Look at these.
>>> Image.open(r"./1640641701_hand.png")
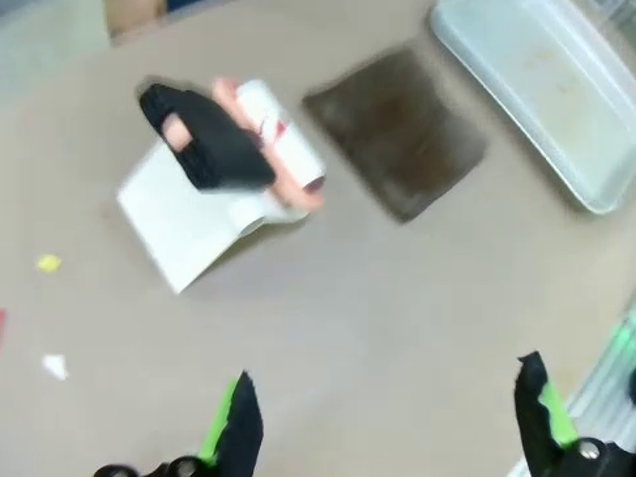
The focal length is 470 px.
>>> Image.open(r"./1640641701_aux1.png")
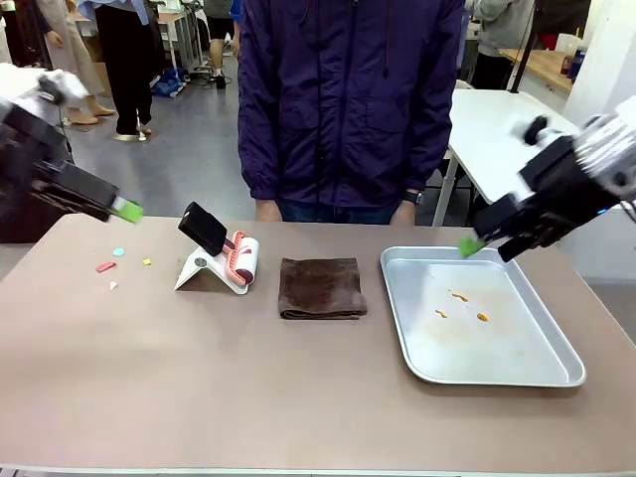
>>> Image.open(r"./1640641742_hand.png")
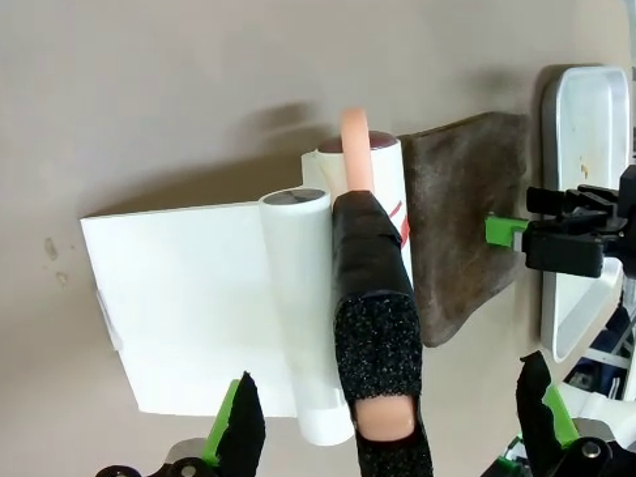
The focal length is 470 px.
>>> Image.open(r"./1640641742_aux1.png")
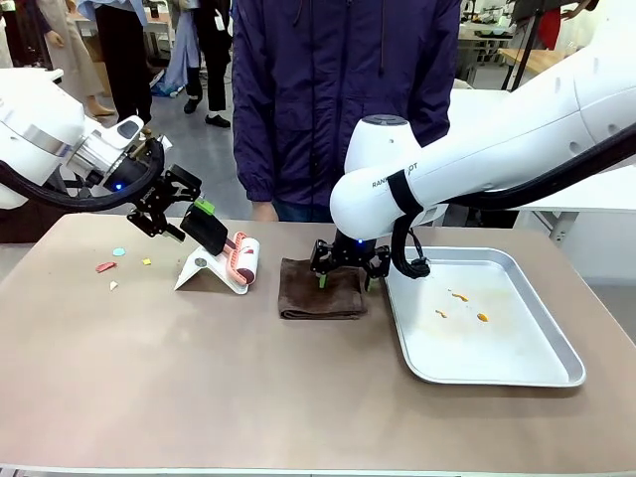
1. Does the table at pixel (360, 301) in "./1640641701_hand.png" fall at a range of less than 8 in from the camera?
no
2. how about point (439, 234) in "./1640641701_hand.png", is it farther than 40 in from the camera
no
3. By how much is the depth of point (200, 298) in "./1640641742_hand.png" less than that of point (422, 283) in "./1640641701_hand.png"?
10.2 in
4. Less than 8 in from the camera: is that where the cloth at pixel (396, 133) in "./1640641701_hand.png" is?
no
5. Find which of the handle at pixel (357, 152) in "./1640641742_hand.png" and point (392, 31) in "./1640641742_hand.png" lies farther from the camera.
point (392, 31) in "./1640641742_hand.png"
